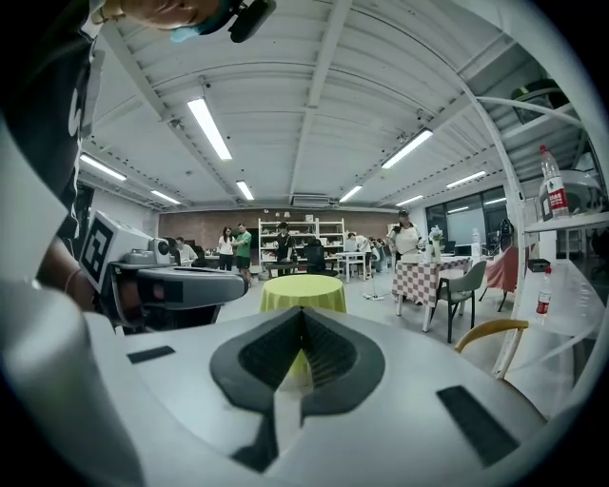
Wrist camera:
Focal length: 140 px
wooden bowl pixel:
no wooden bowl visible
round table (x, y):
(x=303, y=291)
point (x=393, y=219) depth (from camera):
5.48 m
